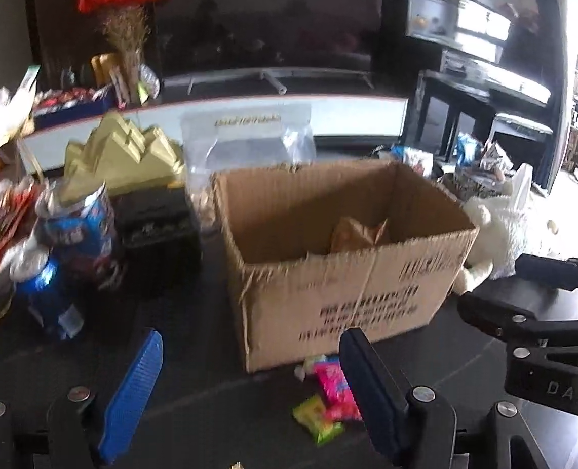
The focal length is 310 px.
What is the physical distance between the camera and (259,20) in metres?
1.281

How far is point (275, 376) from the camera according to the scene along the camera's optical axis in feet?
0.981

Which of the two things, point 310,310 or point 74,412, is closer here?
point 74,412

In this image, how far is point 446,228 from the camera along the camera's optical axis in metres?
0.311

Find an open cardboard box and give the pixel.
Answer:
(347,252)

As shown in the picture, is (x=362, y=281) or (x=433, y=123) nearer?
(x=362, y=281)

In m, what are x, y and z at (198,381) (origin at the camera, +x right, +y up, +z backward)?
(-0.090, -0.152, -0.286)

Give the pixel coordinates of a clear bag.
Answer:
(247, 146)

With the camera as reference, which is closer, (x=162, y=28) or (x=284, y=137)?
(x=284, y=137)

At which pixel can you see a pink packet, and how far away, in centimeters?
(335, 389), 27.0 centimeters

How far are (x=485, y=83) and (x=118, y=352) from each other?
1.972 metres

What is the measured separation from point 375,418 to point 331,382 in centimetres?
22.6

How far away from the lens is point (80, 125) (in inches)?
42.67

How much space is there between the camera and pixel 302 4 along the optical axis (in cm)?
126.4

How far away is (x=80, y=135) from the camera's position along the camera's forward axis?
1.111 m

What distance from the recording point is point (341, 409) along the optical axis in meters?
0.250

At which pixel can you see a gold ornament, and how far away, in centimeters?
(125, 156), 39.3 centimeters

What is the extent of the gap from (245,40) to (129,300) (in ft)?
4.735

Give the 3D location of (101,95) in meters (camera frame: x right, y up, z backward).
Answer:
(-0.794, 0.627, -1.084)

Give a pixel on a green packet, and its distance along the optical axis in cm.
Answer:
(317,417), 25.6 cm

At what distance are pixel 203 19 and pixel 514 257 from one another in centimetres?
153.4

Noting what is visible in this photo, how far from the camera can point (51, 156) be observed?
1.117 m
